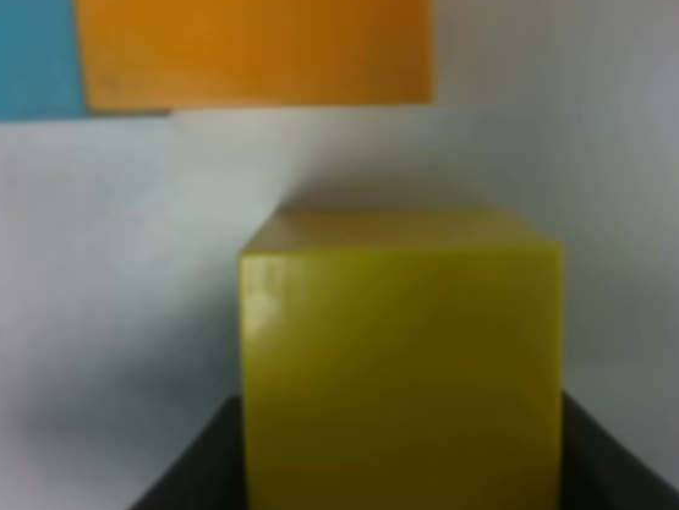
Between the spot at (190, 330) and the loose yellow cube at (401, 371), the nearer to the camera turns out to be the loose yellow cube at (401, 371).
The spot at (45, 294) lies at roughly 0.127m from the camera.
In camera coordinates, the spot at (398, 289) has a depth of 0.093m.
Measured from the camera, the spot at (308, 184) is 0.122m away.
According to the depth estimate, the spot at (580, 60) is 0.116m from the camera.
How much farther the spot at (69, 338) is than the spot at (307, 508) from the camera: 0.030m.
